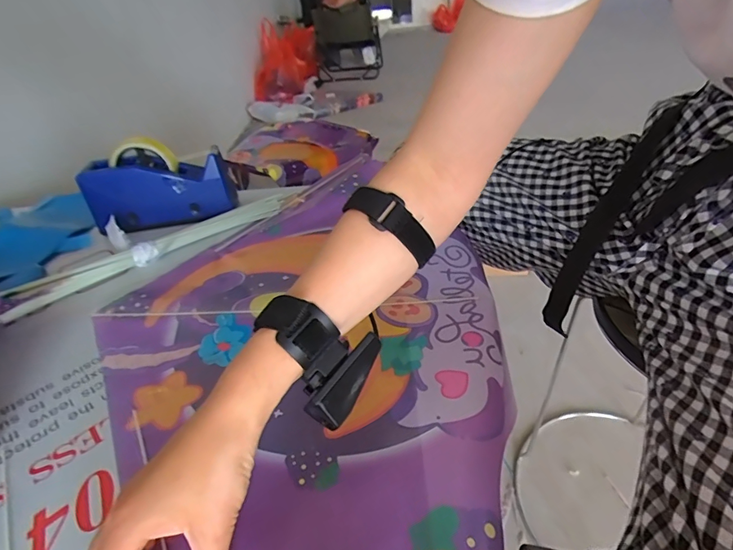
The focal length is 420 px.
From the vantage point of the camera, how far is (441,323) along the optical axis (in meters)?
0.436

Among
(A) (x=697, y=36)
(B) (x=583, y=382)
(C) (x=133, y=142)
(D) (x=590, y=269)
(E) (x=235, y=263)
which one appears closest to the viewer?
(A) (x=697, y=36)

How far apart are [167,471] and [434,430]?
194mm

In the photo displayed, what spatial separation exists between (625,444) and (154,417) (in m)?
0.816

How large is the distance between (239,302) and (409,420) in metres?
0.244

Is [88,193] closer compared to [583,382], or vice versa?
[88,193]

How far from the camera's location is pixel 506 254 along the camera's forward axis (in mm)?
557

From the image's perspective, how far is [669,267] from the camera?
0.365m

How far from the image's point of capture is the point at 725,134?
1.042 ft

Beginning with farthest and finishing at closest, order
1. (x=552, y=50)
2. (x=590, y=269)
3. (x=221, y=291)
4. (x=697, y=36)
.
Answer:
1. (x=221, y=291)
2. (x=590, y=269)
3. (x=552, y=50)
4. (x=697, y=36)

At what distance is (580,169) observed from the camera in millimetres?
477

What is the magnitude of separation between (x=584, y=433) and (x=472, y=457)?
62.4cm

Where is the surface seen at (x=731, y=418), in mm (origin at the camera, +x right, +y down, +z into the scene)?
(231, 91, 266)

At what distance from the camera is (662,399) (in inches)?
12.25

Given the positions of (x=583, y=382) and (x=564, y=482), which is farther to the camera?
(x=583, y=382)

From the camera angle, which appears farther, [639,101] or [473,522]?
[639,101]

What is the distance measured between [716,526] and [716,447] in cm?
5.7

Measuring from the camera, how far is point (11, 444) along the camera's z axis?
35.7 cm

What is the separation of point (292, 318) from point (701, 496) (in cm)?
26.2

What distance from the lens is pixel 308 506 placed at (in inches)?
11.80

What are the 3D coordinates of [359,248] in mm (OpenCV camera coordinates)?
(-5, -18, 293)

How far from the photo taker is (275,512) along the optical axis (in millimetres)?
297

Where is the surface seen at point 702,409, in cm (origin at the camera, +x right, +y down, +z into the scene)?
(23.3, 9.4, 29.1)
